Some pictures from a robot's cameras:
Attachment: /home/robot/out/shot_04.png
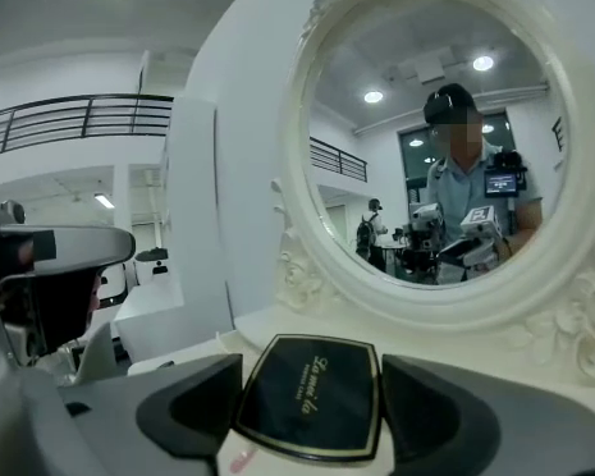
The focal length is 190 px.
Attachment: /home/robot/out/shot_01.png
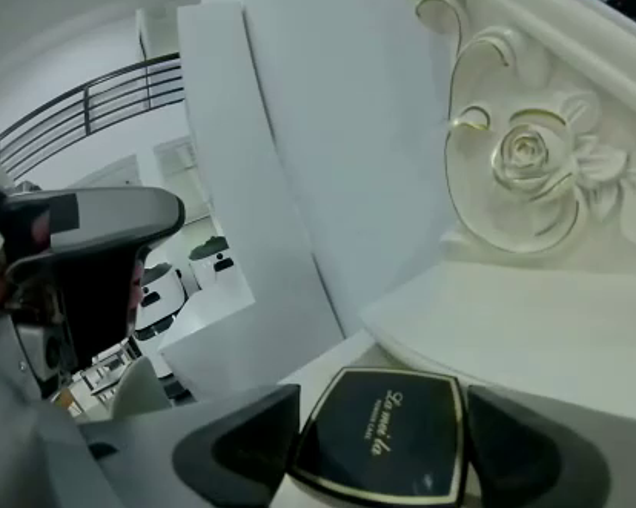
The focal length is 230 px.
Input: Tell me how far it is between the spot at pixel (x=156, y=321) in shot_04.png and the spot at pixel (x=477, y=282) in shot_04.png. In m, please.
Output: 1.127
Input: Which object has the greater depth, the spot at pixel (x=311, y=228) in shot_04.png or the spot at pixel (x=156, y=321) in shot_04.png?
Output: spot at pixel (x=156, y=321) in shot_04.png
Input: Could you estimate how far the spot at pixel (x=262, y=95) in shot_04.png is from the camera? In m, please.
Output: 0.563
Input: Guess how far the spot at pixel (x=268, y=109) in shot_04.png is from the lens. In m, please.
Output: 0.546
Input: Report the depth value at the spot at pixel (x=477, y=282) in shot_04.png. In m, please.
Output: 0.161
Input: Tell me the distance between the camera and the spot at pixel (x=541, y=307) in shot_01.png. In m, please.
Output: 0.099
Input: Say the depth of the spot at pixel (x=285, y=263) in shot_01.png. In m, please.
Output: 0.786
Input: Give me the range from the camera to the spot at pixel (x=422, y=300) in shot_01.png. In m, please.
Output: 0.175
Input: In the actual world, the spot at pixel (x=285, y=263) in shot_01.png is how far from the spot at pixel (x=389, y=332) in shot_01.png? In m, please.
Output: 0.654
